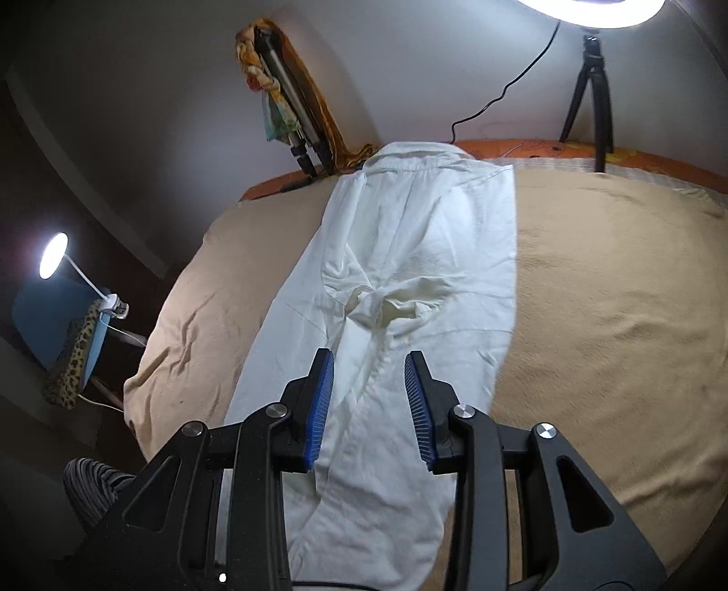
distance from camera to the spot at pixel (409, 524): 148 mm.
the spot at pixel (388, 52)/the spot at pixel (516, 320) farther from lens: The spot at pixel (388, 52).
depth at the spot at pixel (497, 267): 245 mm.
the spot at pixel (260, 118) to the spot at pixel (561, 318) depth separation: 289 mm.
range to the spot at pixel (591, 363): 165 mm.
